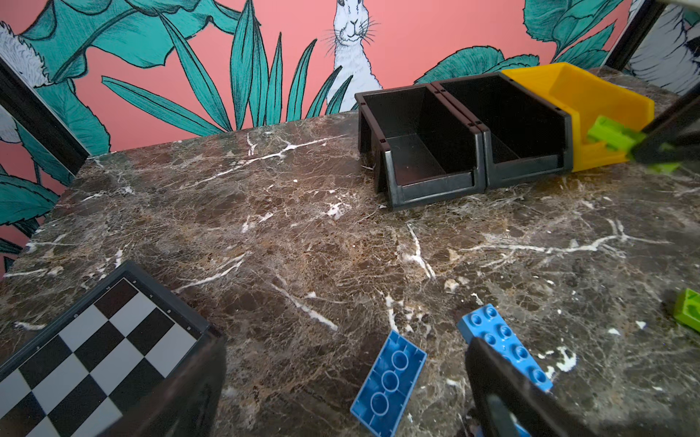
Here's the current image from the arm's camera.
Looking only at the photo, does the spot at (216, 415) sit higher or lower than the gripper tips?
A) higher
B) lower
B
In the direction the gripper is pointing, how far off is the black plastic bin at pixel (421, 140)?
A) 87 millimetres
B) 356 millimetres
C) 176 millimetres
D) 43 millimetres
B
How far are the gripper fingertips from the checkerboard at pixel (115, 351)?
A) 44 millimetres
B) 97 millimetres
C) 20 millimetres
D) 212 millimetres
D
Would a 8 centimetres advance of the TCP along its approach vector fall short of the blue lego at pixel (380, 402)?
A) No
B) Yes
A
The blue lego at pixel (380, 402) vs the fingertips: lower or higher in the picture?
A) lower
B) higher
A
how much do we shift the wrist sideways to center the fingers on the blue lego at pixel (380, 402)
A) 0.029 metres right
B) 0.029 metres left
A
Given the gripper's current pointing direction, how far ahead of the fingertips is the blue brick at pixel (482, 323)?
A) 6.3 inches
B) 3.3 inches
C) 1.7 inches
B
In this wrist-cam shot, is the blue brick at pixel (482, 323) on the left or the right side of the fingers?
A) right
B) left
A
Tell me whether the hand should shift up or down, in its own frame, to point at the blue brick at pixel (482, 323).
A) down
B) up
A
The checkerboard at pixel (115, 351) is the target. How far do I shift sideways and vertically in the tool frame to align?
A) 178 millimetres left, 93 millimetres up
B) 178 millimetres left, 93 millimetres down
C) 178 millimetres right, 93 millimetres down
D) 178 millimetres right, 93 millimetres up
B
